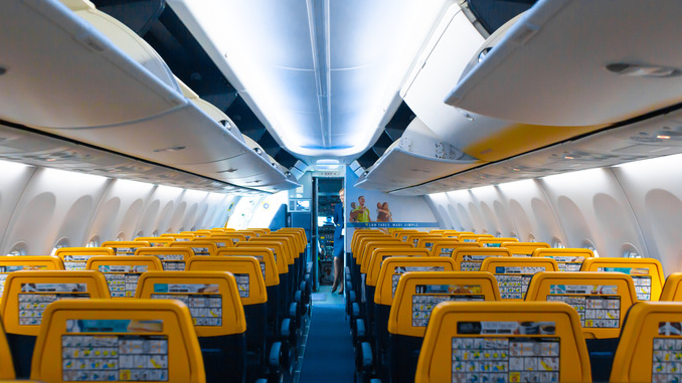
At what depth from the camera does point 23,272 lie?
2.80m

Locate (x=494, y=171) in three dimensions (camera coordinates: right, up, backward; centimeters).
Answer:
(245, 32, -784)

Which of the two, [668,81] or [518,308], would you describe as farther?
[668,81]

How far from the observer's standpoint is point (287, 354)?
201 inches

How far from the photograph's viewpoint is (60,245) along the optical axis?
7841 mm

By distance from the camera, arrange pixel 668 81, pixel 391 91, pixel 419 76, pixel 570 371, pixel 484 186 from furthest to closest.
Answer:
pixel 484 186, pixel 391 91, pixel 419 76, pixel 668 81, pixel 570 371

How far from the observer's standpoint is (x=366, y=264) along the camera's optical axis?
232 inches

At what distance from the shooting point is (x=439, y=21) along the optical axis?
187 inches

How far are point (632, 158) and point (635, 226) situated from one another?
5.04ft

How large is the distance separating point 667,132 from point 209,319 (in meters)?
3.56

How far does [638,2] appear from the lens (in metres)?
1.49

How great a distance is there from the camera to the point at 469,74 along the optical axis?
106 inches

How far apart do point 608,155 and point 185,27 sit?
464cm

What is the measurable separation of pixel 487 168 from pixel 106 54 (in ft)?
20.9

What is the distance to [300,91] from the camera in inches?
302

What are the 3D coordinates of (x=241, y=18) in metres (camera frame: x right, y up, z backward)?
(-0.99, 1.73, -4.87)

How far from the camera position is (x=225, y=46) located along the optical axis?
5708 millimetres

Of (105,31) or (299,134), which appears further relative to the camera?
(299,134)

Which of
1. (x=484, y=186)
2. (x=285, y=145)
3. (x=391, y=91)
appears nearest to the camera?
(x=391, y=91)

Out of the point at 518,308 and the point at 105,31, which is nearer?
the point at 518,308

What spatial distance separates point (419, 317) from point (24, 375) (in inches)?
93.4

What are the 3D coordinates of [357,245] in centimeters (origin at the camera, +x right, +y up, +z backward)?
(29, -96, -858)

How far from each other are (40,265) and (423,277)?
3031 mm
